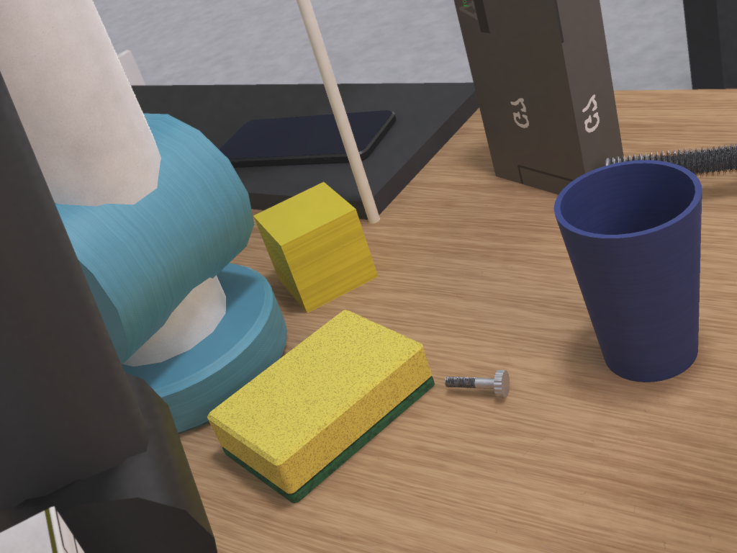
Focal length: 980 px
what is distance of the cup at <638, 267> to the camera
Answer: 44.4 cm
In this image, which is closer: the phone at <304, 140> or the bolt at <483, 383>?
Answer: The bolt
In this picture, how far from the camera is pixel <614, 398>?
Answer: 49.0 cm
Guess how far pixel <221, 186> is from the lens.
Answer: 55.6 cm
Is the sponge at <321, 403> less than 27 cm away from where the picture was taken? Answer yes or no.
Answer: No
